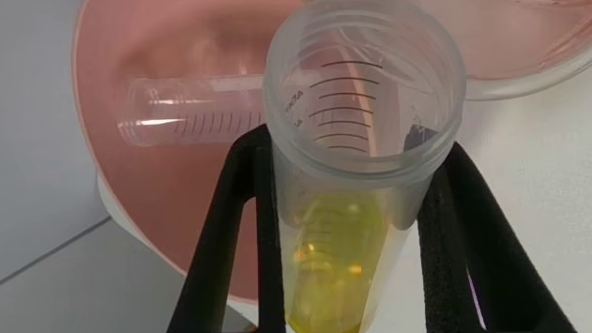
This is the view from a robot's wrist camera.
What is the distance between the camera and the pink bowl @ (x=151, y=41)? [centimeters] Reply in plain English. The distance between the lens and the pink bowl @ (x=151, y=41) is 27.7 cm.
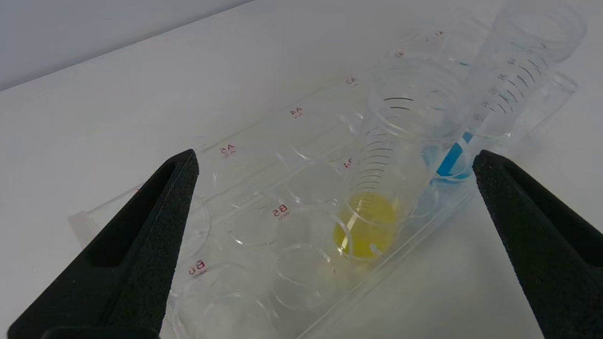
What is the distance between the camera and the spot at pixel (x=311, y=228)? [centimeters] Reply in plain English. The distance between the lens and the spot at pixel (x=311, y=228) is 20.9 cm.
